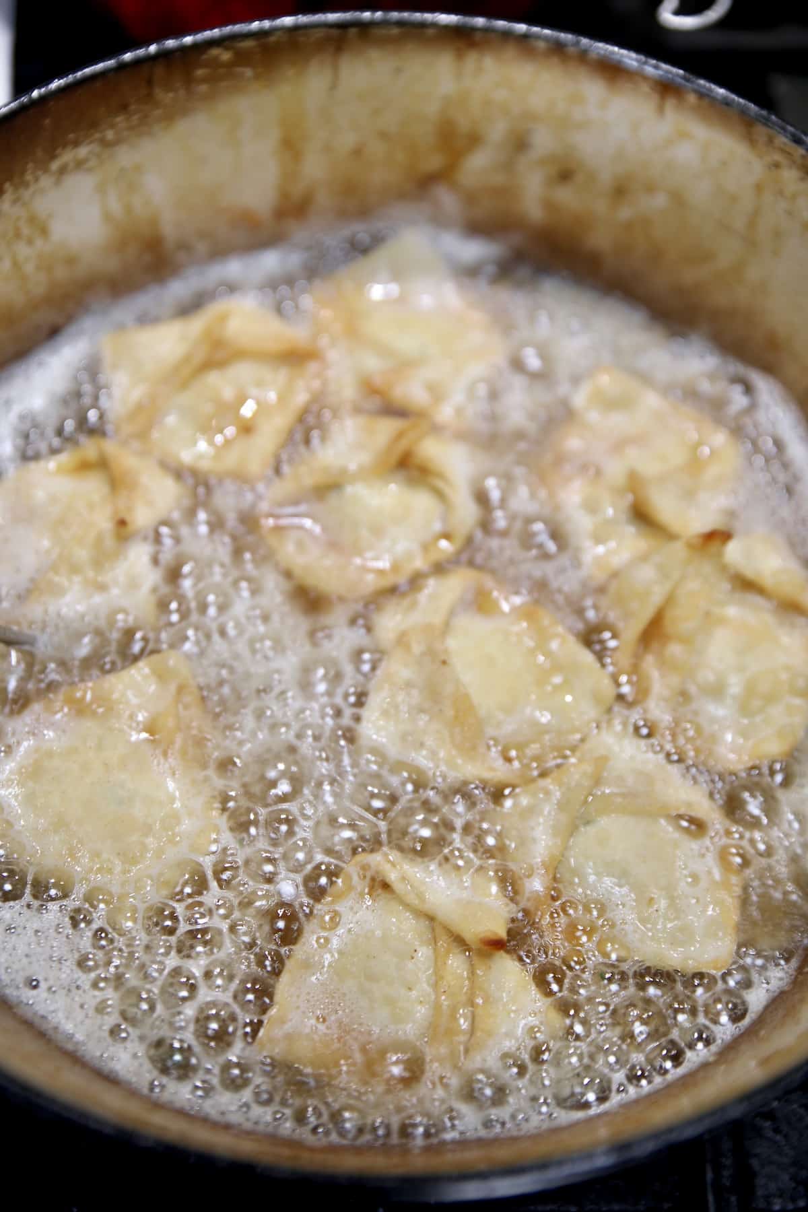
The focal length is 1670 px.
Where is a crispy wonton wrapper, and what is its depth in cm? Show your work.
Position in the image: (400, 980)
Edges: (277, 996), (516, 963)
Apparent span = √((516 − 277)² + (996 − 963)²) = 241 px
True span ≈ 5.5 cm
Depth = focal length × true span ÷ apparent span = 1670 × 5.5 ÷ 241 = 38.1 cm
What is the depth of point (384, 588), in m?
0.444
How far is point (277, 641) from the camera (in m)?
0.434
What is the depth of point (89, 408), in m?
0.475
